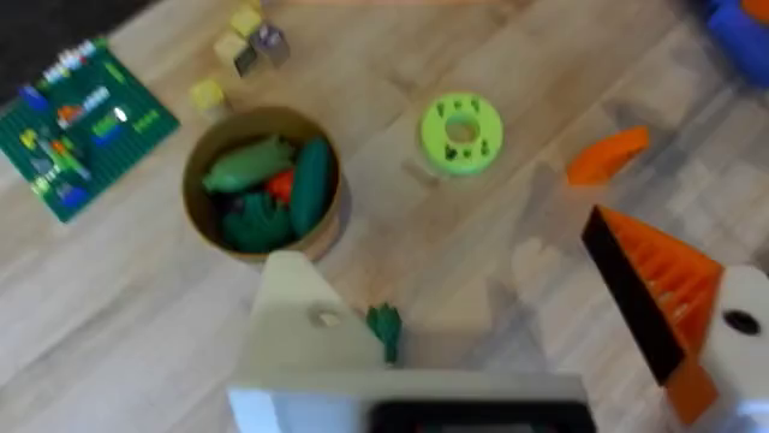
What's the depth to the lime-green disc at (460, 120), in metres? ~0.493 metres
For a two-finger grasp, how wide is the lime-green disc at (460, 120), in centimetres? ~9.1 centimetres
